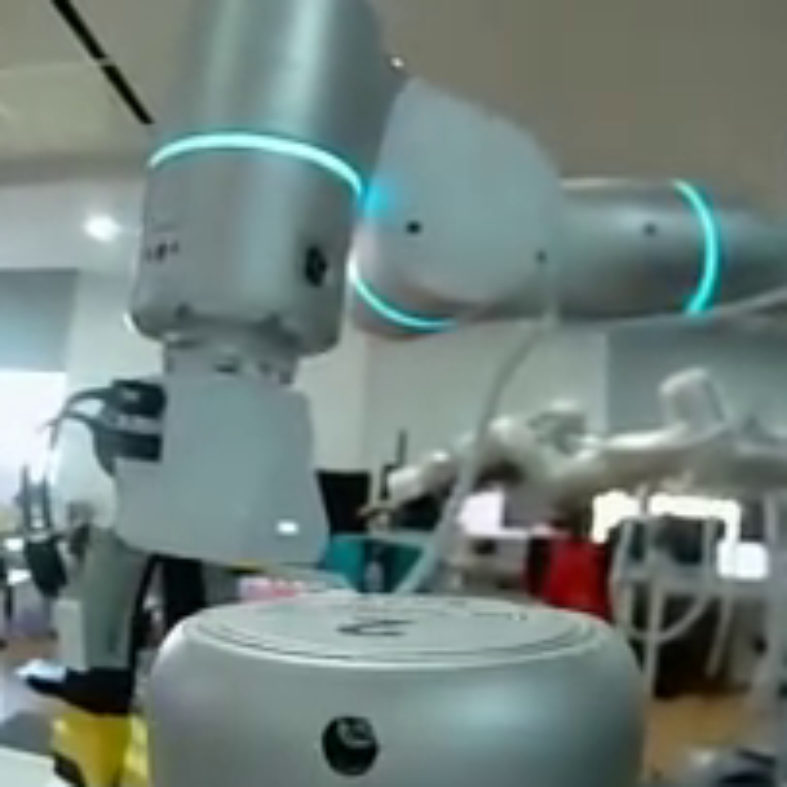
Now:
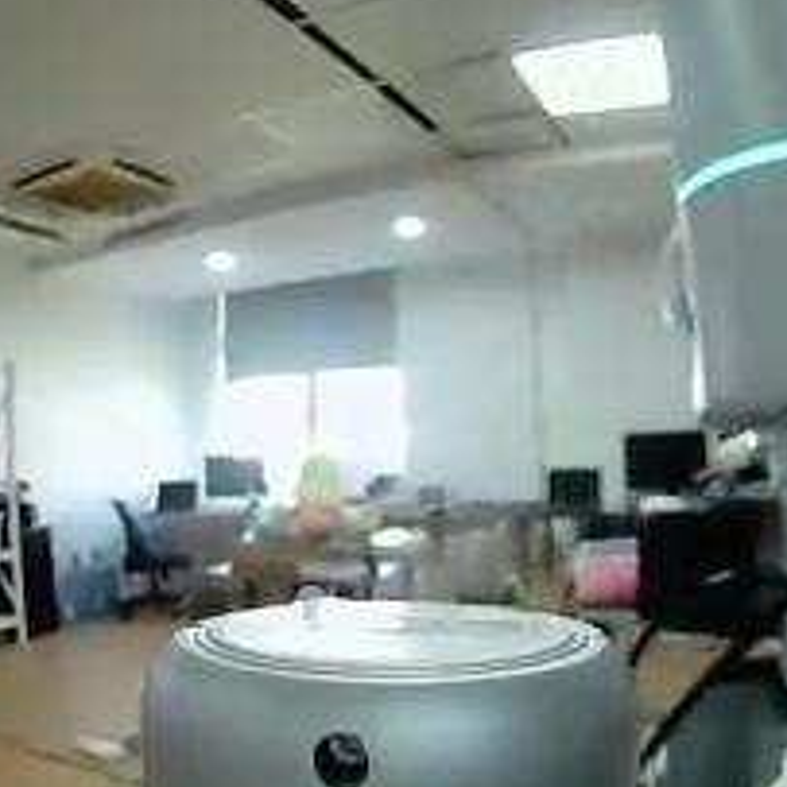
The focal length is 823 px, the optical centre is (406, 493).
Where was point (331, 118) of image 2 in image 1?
[50, 93]
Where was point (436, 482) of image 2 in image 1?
[85, 498]
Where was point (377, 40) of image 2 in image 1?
[116, 14]
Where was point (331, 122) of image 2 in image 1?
[50, 97]
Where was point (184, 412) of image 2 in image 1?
out of view
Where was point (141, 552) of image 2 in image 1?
out of view
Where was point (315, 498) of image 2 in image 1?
out of view
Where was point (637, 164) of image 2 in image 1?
hidden
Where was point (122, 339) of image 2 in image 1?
out of view
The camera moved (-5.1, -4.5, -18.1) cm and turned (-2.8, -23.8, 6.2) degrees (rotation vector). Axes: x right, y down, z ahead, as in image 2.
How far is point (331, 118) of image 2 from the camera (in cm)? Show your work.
Same point in image 1: (50, 93)
Lens distortion: too large to triangulate
Estimated depth ≈ 348.6 cm
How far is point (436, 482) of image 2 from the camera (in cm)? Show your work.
Same point in image 1: (85, 498)
Lens distortion: too large to triangulate
Estimated depth ≈ 548.1 cm
